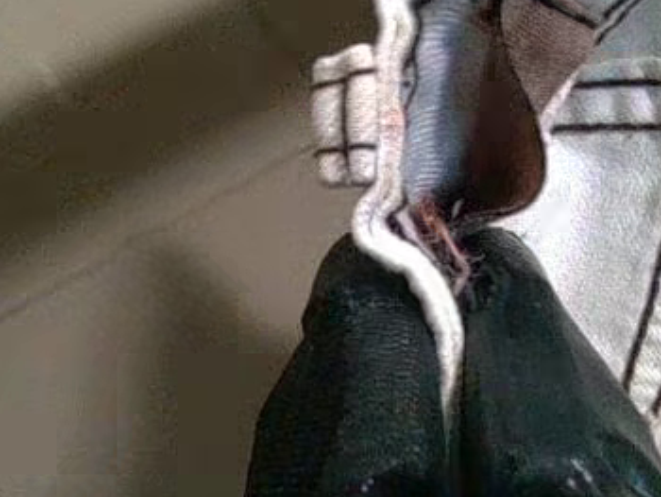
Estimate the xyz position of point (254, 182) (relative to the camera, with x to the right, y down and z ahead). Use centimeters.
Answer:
(-8.9, -7.8, 90.8)

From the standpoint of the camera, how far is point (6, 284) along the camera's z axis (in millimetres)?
890

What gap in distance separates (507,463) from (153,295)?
0.833 metres

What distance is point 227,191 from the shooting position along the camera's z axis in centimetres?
90.5

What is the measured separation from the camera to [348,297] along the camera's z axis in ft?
0.237

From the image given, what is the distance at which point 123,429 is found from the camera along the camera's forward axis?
2.701 feet

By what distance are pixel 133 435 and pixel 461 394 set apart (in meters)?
0.804

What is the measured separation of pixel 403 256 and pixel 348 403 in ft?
0.052

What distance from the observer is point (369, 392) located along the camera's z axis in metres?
0.064

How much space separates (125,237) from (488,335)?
2.830ft

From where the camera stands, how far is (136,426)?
0.823m

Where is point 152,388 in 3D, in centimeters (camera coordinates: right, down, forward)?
(-18.8, 14.8, 83.3)

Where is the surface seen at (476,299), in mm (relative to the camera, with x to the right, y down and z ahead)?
(14, 5, 73)

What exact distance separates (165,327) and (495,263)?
0.805m

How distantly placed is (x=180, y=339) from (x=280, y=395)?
0.796m

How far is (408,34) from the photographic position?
2.98 inches

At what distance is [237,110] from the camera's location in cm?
95.4

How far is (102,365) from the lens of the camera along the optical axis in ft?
2.771
